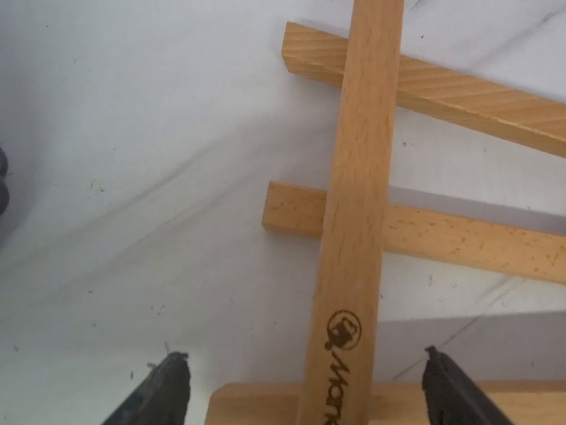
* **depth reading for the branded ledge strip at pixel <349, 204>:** 4 in
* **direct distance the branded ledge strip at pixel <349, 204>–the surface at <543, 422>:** 4 in
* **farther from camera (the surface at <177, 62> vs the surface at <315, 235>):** the surface at <177, 62>
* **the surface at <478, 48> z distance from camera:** 7 in
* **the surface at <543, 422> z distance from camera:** 4 in
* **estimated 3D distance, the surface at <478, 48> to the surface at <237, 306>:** 7 in
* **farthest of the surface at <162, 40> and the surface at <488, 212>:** the surface at <162, 40>
